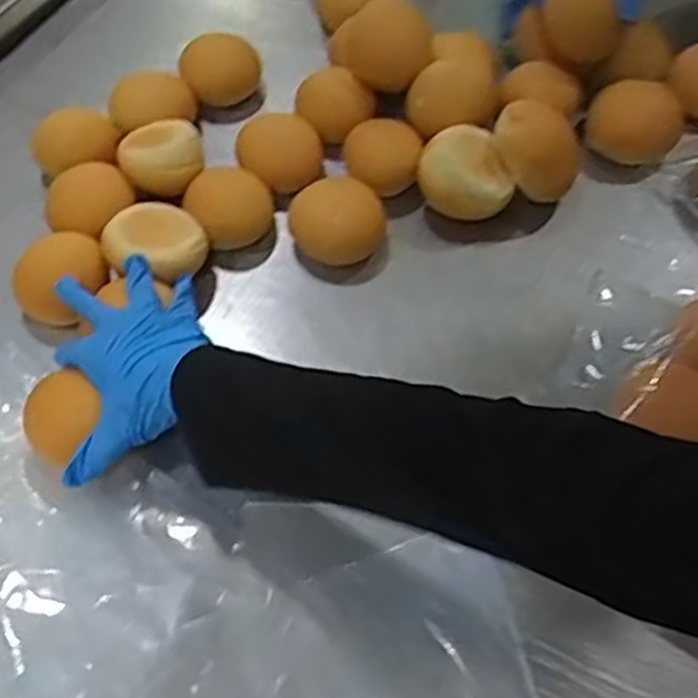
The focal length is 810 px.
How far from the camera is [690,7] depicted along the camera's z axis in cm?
89.6

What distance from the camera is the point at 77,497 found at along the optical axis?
56.4cm

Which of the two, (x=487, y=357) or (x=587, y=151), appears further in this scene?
(x=587, y=151)

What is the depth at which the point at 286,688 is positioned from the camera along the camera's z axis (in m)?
0.513

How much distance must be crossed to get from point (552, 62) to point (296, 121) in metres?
0.245

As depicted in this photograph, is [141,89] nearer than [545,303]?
No

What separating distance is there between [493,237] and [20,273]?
0.410 metres

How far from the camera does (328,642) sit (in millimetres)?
533

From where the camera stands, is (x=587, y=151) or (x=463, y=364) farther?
(x=587, y=151)

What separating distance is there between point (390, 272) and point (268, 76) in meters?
0.354

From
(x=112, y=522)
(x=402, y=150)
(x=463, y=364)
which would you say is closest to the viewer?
(x=112, y=522)

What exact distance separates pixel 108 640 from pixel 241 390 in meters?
0.188

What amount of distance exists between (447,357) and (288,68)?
1.391 feet

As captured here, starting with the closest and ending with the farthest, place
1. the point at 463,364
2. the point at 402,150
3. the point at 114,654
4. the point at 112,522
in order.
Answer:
the point at 114,654
the point at 112,522
the point at 463,364
the point at 402,150

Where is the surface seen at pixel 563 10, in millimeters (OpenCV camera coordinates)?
(198, -313, 781)

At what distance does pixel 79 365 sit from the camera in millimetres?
591

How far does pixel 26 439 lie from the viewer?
1.923 feet

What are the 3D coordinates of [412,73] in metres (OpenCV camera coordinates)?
(0.061, -0.267, 0.807)

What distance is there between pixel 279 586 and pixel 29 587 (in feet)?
0.549

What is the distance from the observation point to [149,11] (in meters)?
1.043

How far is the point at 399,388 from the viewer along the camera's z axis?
1.499ft

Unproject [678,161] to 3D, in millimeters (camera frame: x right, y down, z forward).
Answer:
(293, -166, 749)

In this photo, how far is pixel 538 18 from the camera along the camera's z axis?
0.769 metres
